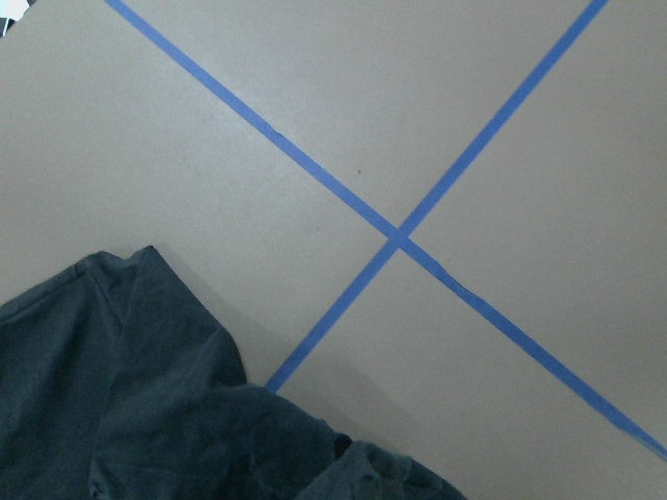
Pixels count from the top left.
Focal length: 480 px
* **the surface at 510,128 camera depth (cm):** 36.6
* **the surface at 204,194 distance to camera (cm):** 38.9
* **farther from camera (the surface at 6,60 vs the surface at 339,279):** surface at 6,60
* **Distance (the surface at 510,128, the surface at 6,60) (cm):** 44.8
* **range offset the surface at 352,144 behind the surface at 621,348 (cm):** 5.6
